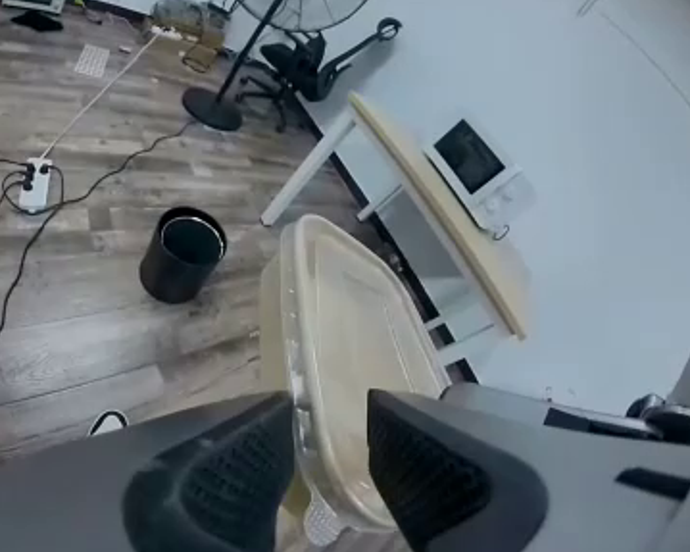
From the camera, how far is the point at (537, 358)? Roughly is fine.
Around 1.8 metres

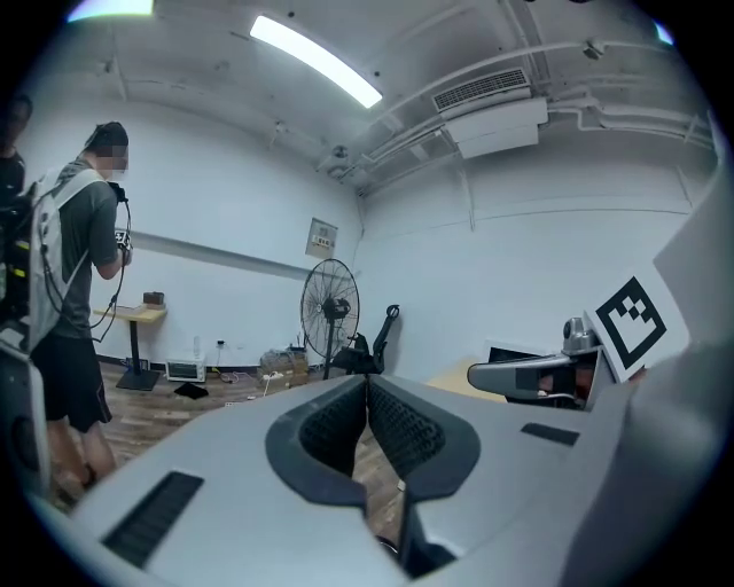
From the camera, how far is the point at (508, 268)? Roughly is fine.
Around 1.5 metres

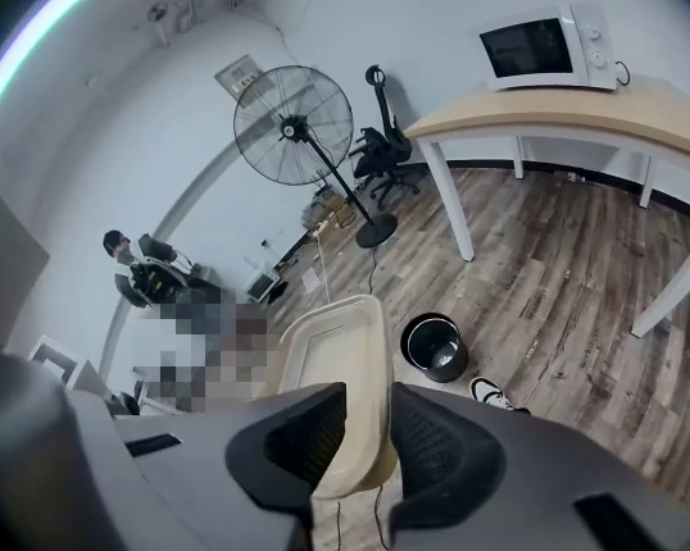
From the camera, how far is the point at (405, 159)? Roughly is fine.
Around 1.8 metres

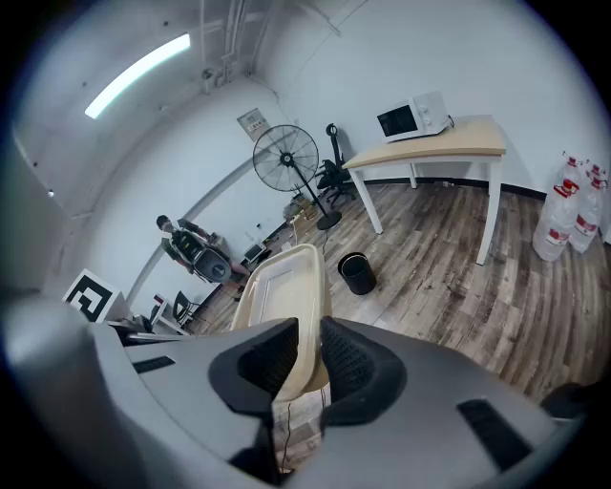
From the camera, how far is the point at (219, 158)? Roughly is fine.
Around 2.3 metres

